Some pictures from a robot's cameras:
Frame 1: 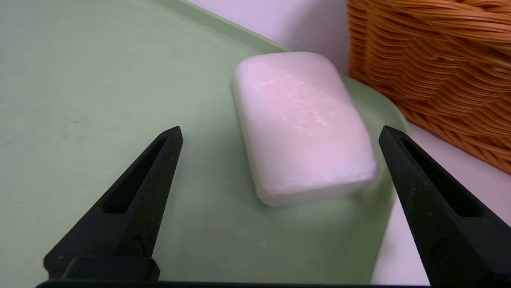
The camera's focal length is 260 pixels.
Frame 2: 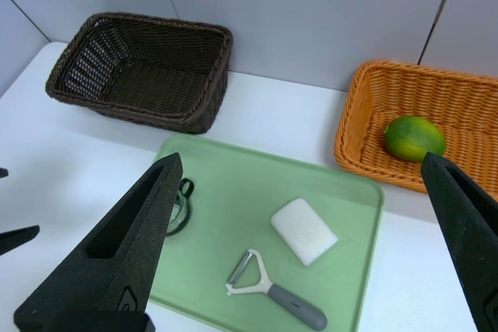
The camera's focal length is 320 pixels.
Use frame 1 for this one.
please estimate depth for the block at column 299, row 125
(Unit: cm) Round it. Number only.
13
